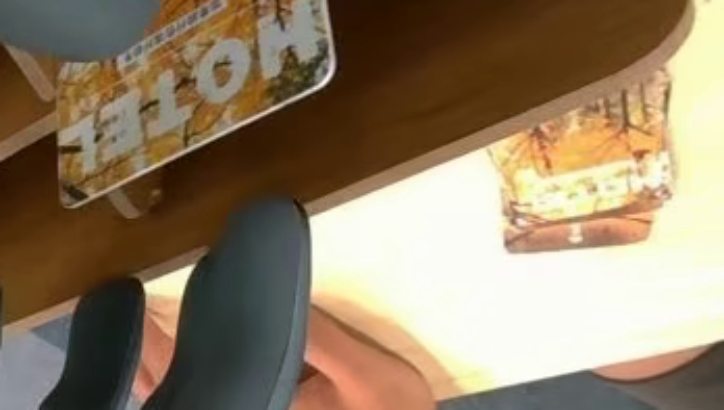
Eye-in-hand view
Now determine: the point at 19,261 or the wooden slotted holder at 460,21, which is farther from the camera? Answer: The point at 19,261
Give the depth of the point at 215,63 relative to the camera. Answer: Approx. 14.6 centimeters
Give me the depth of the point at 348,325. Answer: Approx. 45.0 centimeters
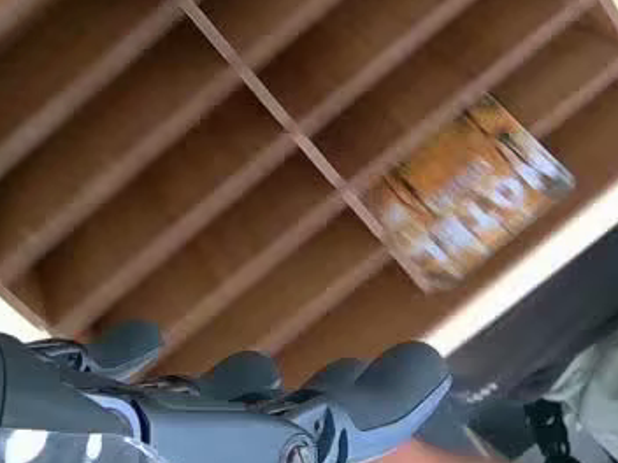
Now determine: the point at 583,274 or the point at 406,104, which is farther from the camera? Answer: The point at 583,274
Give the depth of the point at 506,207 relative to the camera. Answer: Approx. 26.9 centimeters
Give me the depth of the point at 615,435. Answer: Approx. 101.1 centimeters
